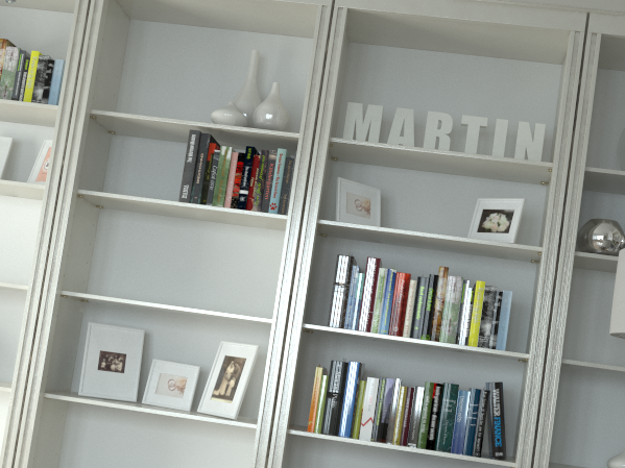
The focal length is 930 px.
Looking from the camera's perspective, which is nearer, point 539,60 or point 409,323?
point 409,323

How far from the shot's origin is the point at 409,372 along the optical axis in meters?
3.79

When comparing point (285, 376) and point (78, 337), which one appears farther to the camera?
point (78, 337)

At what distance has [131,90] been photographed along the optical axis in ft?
13.5

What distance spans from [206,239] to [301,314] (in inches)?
27.3

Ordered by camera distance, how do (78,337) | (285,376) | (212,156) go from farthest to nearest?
(78,337)
(212,156)
(285,376)

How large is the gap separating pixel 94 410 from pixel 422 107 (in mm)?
1893

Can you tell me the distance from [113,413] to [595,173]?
7.21 ft

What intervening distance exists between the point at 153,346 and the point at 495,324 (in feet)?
4.74

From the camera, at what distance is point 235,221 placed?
3.87 meters

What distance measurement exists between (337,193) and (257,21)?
851 mm

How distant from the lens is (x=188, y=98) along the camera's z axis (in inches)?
161

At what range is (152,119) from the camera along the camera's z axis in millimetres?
3734

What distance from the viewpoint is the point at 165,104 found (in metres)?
4.09

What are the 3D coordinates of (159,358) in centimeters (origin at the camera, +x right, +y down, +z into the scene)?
(-65, 53, 392)

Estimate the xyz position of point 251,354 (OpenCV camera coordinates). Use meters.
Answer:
(-0.24, 0.48, 3.66)

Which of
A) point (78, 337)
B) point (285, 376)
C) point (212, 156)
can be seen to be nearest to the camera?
point (285, 376)

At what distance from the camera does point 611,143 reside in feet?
12.6

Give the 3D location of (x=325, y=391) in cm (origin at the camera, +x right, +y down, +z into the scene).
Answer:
(5, 60, 352)

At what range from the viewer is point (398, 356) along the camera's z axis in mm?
3804

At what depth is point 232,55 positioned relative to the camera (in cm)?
409

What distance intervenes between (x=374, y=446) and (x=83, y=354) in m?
1.24

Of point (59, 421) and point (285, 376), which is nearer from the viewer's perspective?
point (285, 376)
